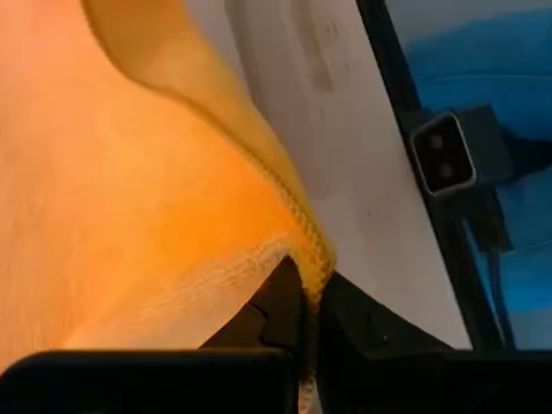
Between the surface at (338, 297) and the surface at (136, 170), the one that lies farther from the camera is the surface at (136, 170).
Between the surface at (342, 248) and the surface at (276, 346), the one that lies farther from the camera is the surface at (342, 248).
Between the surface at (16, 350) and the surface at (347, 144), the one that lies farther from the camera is the surface at (347, 144).
